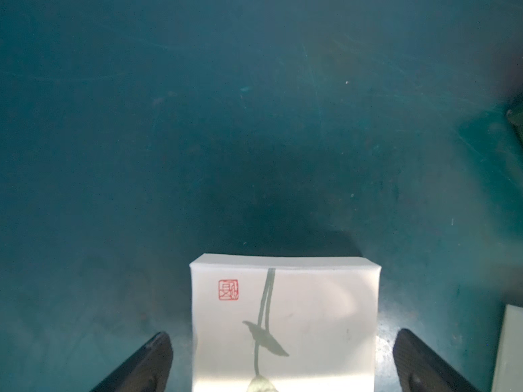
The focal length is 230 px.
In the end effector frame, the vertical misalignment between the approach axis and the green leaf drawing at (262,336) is 0.7 cm down.
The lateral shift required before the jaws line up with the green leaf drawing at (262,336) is 0.9 cm to the left.
